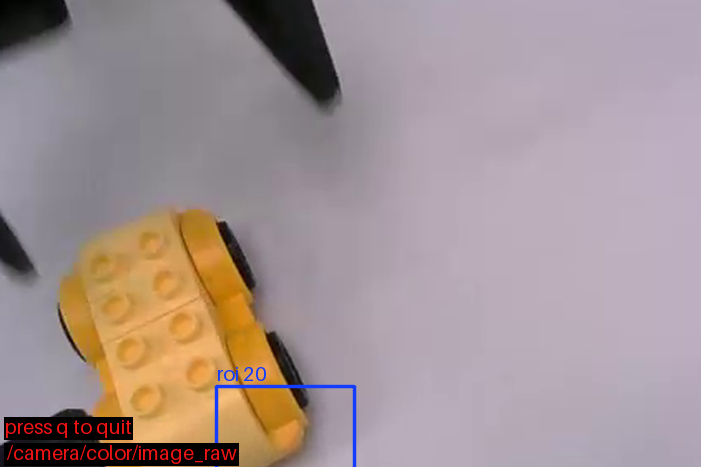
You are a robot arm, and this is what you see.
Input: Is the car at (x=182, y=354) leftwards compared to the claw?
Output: Yes.
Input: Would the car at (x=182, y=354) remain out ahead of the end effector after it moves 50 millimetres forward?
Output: Yes.
